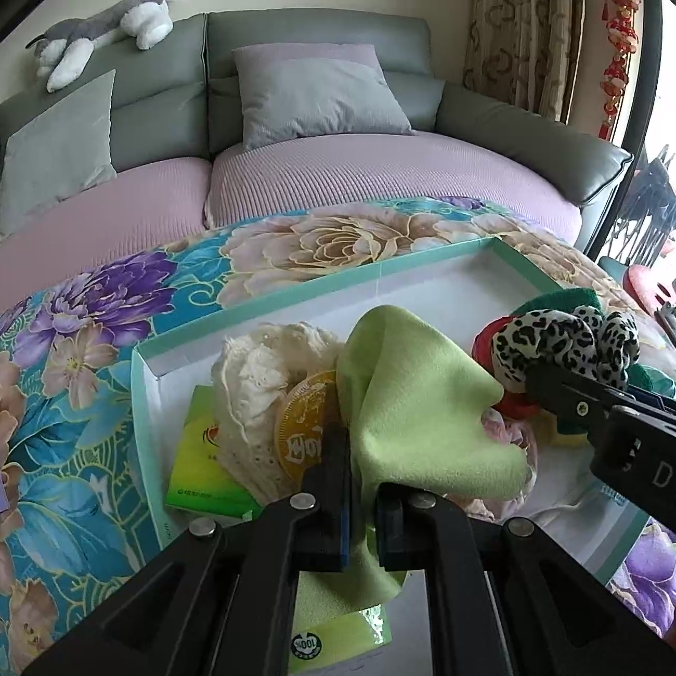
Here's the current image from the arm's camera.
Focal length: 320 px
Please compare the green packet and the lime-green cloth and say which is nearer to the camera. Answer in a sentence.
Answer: The lime-green cloth is nearer.
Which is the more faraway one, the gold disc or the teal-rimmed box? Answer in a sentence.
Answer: It would be the teal-rimmed box.
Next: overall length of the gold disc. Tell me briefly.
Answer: 41mm end to end.
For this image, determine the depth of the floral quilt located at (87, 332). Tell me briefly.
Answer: Estimated at 195mm.
